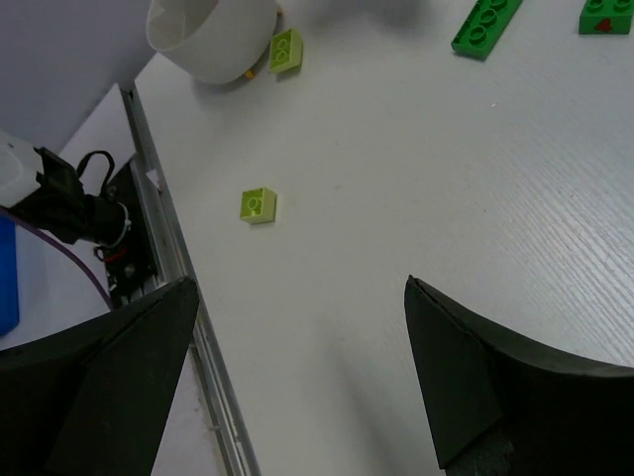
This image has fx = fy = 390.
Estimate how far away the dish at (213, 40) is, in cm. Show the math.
Real span ≈ 14.2 cm
Edges: (149, 42), (268, 42)
Span in pixels = 268 − 149 = 119 px
Depth = focal length × real span ÷ span in pixels = 390 × 14.2 ÷ 119 = 46.5 cm
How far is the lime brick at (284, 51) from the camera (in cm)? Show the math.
Real span ≈ 4.0 cm
Edges: (269, 51), (302, 51)
Span in pixels = 302 − 269 = 33 px
Depth = focal length × real span ÷ span in pixels = 390 × 4.0 ÷ 33 = 47.3 cm
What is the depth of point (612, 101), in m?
0.272
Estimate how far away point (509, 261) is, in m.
0.285
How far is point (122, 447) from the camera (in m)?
0.093
